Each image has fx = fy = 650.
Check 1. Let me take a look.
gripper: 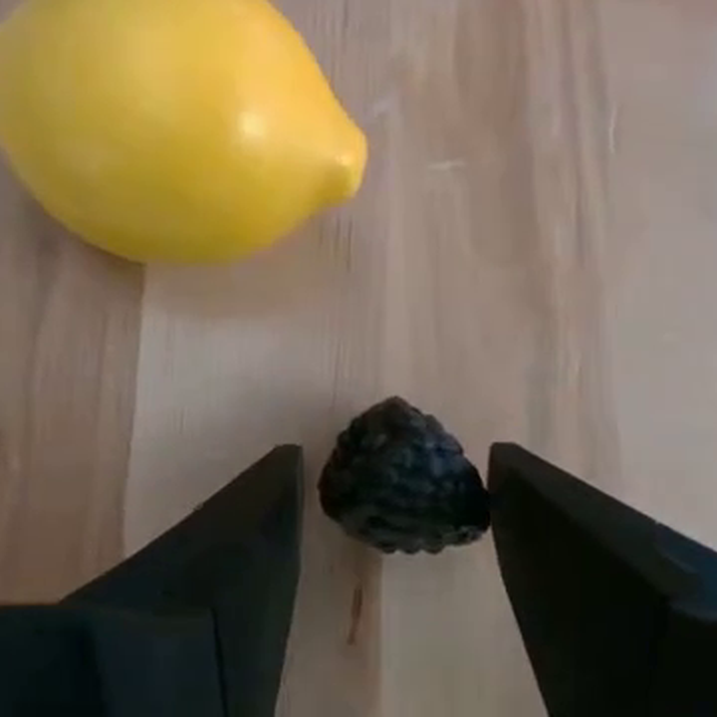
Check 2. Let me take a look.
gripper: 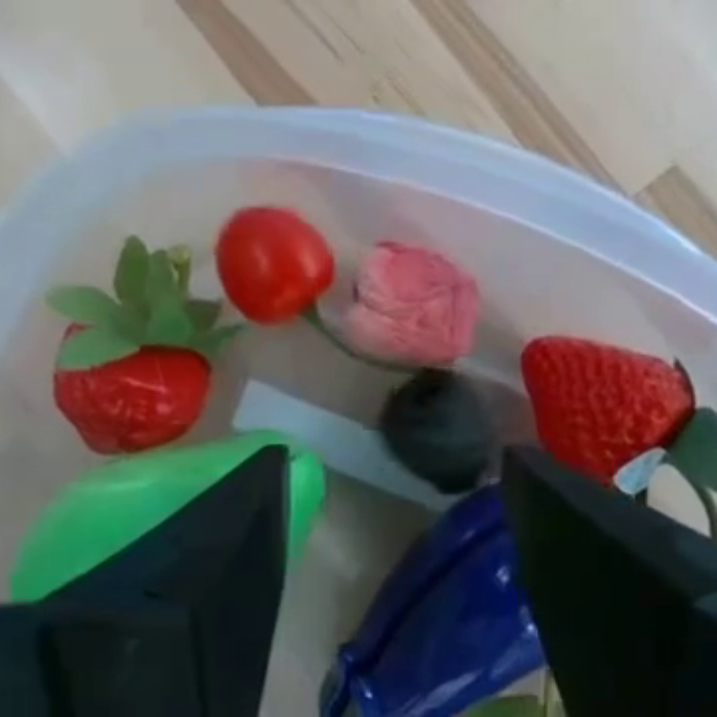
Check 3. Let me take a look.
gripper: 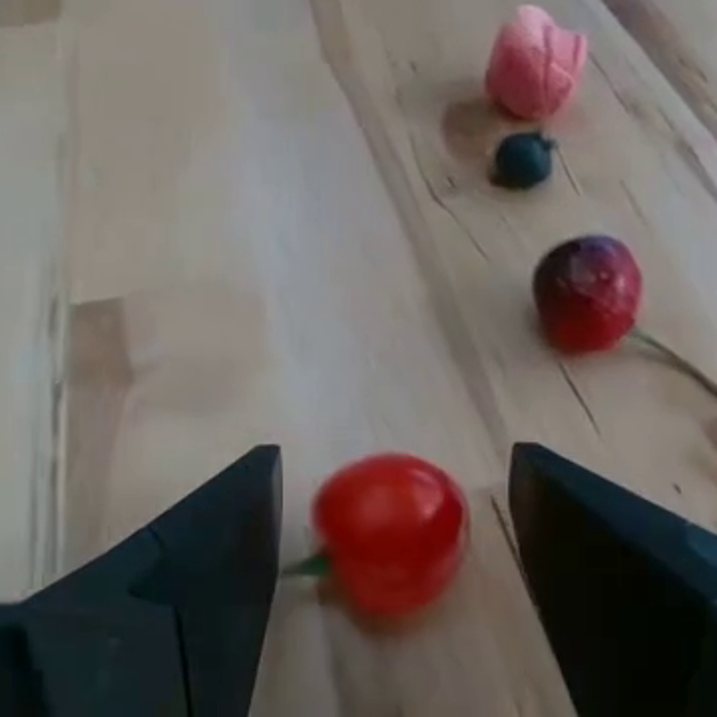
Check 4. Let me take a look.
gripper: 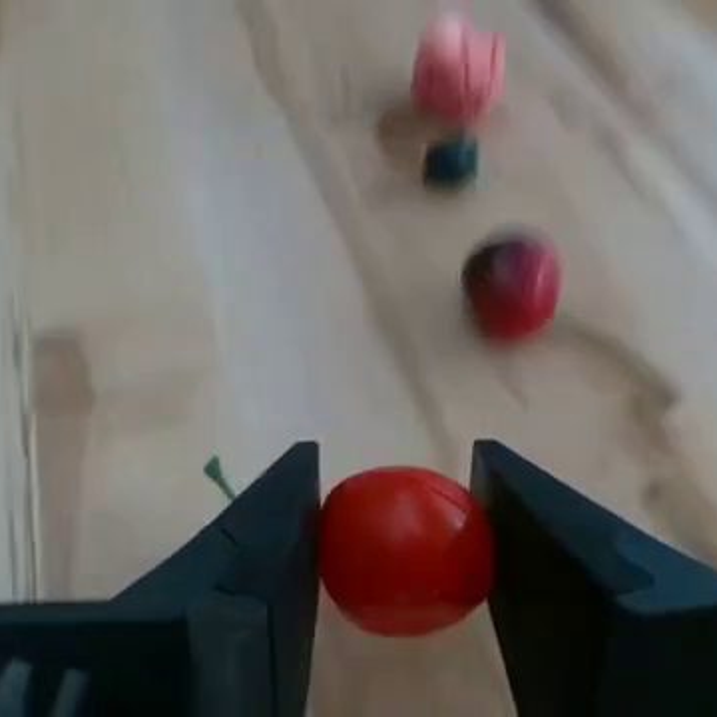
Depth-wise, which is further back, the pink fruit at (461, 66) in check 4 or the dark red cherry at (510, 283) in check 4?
The pink fruit.

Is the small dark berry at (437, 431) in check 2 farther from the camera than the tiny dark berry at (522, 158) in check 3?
Nope.

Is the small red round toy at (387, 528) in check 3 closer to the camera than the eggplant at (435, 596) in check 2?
Yep.

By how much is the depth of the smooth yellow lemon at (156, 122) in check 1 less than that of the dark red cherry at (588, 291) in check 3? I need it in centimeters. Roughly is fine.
5 cm.

